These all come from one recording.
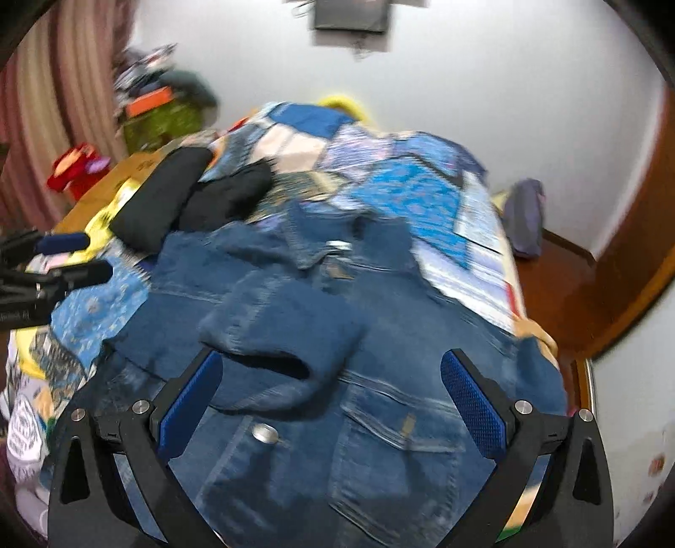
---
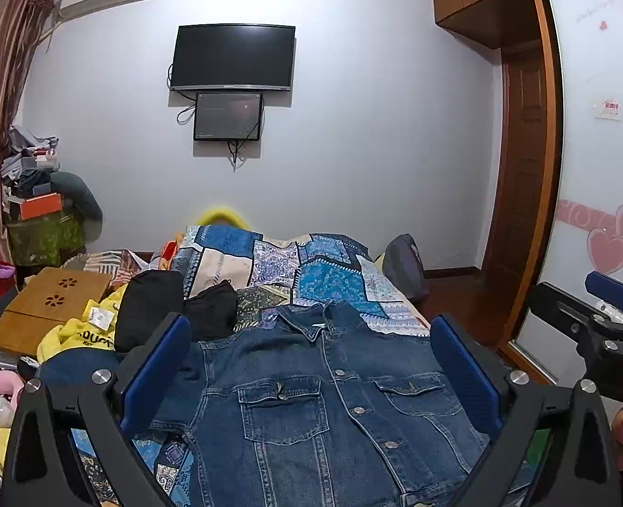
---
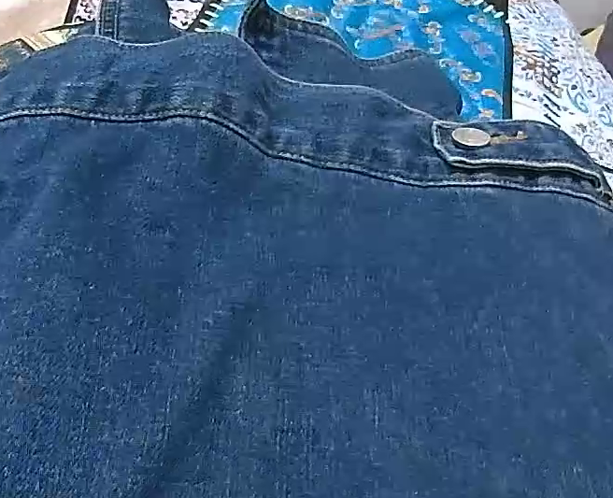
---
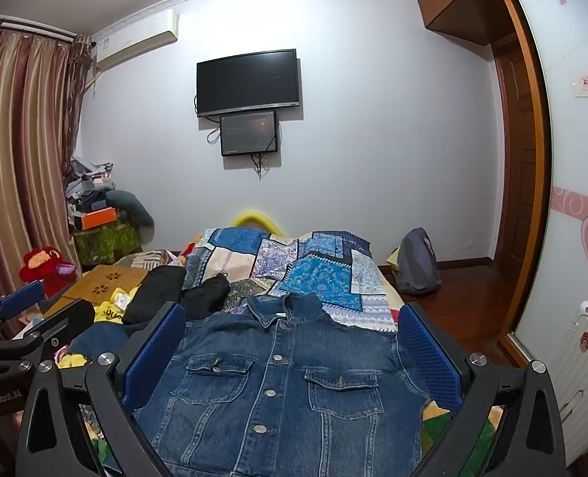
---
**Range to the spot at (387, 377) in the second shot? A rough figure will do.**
I'd say 462 mm.

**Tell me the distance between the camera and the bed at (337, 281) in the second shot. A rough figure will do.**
It's 874 mm away.

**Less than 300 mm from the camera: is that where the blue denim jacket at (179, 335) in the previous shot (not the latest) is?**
Yep.

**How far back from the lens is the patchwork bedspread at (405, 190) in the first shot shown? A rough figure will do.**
Approximately 516 mm.

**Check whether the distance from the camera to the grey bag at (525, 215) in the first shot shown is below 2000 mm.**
Yep.

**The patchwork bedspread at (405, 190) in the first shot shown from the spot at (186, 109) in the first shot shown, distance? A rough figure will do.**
About 1614 mm apart.

